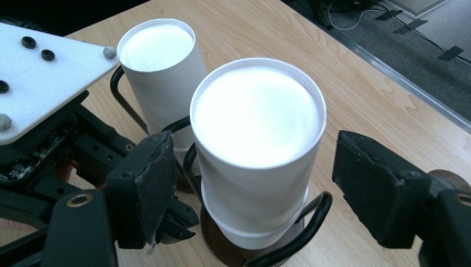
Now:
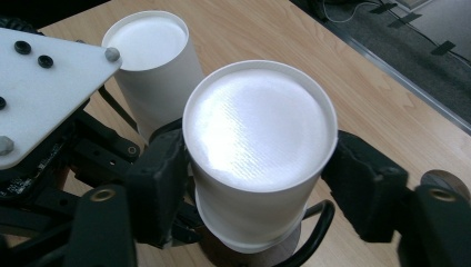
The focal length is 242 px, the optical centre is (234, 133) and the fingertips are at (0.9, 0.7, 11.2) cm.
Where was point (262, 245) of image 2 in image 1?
[264, 234]
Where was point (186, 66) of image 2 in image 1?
[192, 69]
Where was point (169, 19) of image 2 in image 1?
[177, 26]
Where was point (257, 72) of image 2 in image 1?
[255, 69]
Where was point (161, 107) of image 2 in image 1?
[167, 107]
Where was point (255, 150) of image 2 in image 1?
[253, 136]
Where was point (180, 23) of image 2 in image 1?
[188, 29]
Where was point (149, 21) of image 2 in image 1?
[158, 29]
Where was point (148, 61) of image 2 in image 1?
[157, 64]
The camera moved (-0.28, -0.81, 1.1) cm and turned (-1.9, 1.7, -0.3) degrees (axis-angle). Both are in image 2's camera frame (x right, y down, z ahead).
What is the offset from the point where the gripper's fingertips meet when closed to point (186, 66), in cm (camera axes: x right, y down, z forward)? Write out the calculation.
Match in image 1: (192, 69)
Lens distortion: small
With the camera's turn undone = (192, 69) rotated by (1.9, -1.7, 0.3) degrees = (184, 60)
Parallax in y = 60 - 66 = -6 px, too small to triangulate
Estimated depth: about 15.5 cm
Right of the camera = (x - centre x) * depth / focal length = (186 - 234) * 15.5 / 242 = -3.1 cm
Down from the camera = (y - centre y) * depth / focal length = (66 - 133) * 15.5 / 242 = -4.3 cm
Offset = (right, down, depth) - fingertips = (-3.1, -4.3, 15.5) - (0.9, 0.7, 11.2) = (-4.0, -5.0, 4.3) cm
Is that point where the fingertips would close? no
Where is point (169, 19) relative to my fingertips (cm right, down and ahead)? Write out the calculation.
Match in image 1: (177, 26)
Lens distortion: small
With the camera's turn undone = (177, 26) rotated by (1.9, -1.7, 0.3) degrees = (169, 15)
Parallax in y = 15 - 19 = -4 px, too small to triangulate
Estimated depth: about 16.2 cm
Right of the camera = (x - centre x) * depth / focal length = (169 - 234) * 16.2 / 242 = -4.4 cm
Down from the camera = (y - centre y) * depth / focal length = (19 - 133) * 16.2 / 242 = -7.6 cm
Offset = (right, down, depth) - fingertips = (-4.4, -7.6, 16.2) - (0.9, 0.7, 11.2) = (-5.3, -8.3, 5.0) cm
Is that point where the fingertips would close? no
